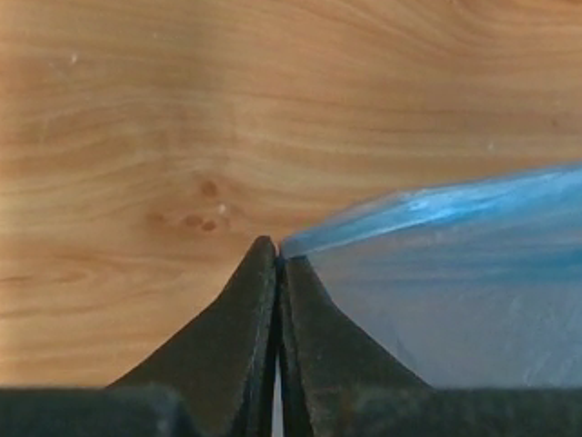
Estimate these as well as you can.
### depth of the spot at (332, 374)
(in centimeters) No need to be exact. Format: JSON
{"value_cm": 9}

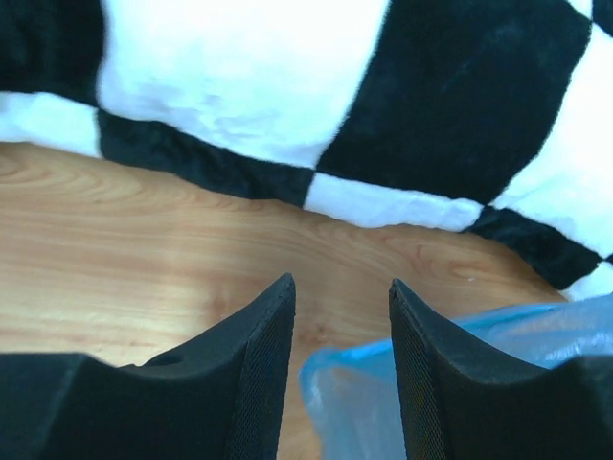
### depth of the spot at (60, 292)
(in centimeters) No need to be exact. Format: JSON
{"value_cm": 33}

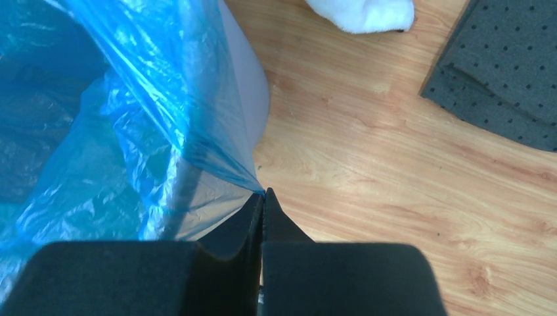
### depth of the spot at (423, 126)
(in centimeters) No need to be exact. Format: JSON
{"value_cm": 33}

